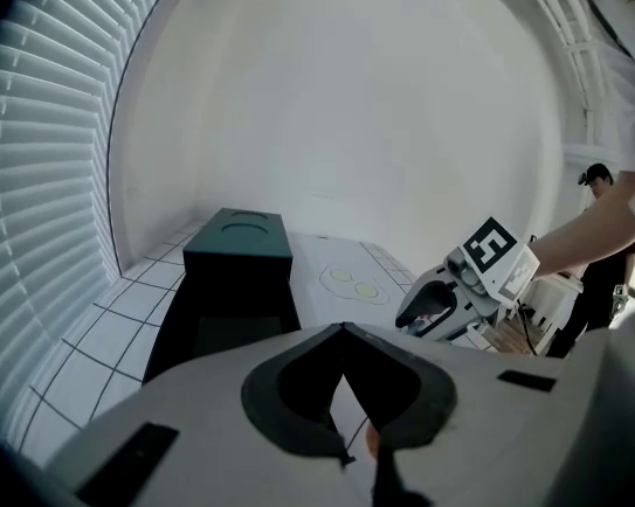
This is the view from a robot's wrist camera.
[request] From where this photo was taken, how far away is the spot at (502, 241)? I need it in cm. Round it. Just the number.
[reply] 12
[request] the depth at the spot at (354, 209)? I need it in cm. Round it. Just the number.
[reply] 54
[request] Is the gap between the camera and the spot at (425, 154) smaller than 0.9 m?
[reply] yes
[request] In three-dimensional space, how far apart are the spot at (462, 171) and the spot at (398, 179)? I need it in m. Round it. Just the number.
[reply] 0.33
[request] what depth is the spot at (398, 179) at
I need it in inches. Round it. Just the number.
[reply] 20
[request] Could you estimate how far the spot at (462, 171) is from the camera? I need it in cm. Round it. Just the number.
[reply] 53
